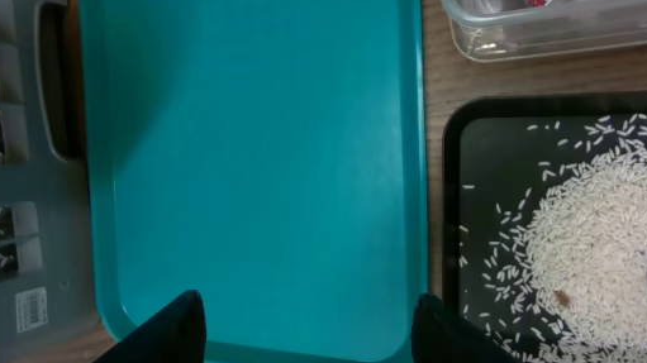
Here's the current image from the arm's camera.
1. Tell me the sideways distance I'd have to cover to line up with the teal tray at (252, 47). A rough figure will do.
Looks like 2 in to the left.
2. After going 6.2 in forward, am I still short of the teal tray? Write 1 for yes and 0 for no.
1
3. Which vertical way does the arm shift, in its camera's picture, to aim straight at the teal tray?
The gripper should go up.
